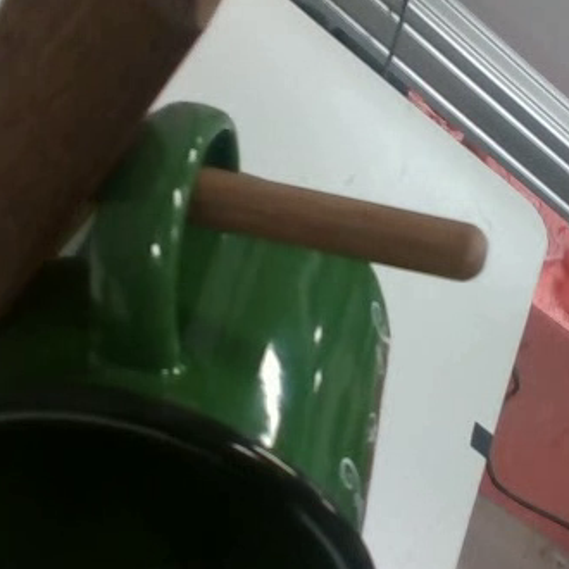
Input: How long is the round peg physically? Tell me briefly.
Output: Probably 4.6 cm.
